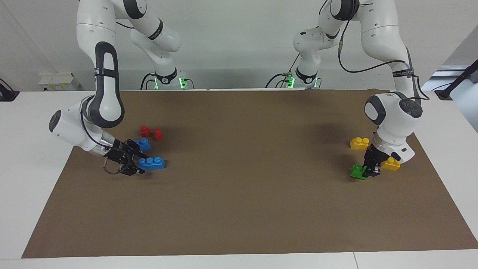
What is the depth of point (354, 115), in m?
1.149
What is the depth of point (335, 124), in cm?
111.1
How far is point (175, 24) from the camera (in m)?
1.575
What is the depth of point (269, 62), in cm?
187.1
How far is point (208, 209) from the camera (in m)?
0.870
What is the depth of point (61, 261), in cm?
75.7
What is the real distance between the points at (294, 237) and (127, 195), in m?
0.651
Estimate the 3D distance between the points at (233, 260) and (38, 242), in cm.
67.5
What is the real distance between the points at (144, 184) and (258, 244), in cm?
50.1
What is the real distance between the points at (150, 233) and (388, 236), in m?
0.853
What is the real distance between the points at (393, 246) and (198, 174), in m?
0.762
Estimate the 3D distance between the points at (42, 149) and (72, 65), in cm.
109.9
